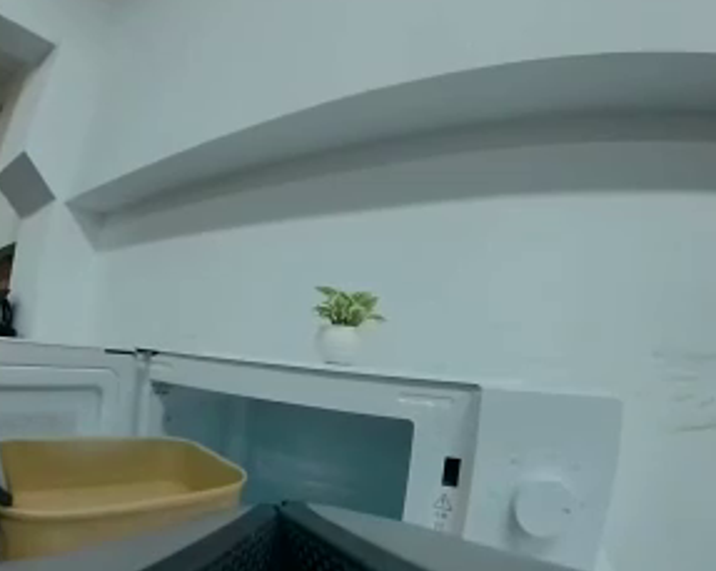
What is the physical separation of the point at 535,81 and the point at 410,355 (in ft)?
1.694

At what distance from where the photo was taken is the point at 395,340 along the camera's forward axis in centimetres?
70.6

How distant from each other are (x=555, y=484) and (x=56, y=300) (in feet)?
4.626

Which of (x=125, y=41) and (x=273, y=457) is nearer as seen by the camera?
(x=273, y=457)

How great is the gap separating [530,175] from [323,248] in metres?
0.426

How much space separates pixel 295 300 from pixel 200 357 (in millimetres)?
465

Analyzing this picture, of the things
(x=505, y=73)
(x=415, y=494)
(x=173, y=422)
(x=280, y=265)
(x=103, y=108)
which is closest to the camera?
(x=415, y=494)

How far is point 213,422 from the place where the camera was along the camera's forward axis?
0.528m

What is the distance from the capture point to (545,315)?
0.617 m

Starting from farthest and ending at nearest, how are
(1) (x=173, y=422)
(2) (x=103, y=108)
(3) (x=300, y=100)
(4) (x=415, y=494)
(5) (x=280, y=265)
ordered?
(2) (x=103, y=108) → (5) (x=280, y=265) → (3) (x=300, y=100) → (1) (x=173, y=422) → (4) (x=415, y=494)

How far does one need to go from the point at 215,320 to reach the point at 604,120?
0.930m

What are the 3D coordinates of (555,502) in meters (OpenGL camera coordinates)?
(0.131, -0.133, -0.211)

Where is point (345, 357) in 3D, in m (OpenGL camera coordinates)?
(-0.013, -0.084, -0.434)

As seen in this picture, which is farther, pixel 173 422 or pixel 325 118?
pixel 325 118

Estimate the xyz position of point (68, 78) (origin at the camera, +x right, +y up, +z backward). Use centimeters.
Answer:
(-104.7, 82.6, -107.4)

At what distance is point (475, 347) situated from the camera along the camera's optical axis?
2.132ft

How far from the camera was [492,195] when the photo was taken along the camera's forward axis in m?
0.689

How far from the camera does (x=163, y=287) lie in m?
0.987

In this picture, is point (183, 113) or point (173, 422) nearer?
point (173, 422)

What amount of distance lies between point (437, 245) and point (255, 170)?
1.672 feet

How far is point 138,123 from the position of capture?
37.06 inches

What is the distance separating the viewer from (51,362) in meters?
0.263

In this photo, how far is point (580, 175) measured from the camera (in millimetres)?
636
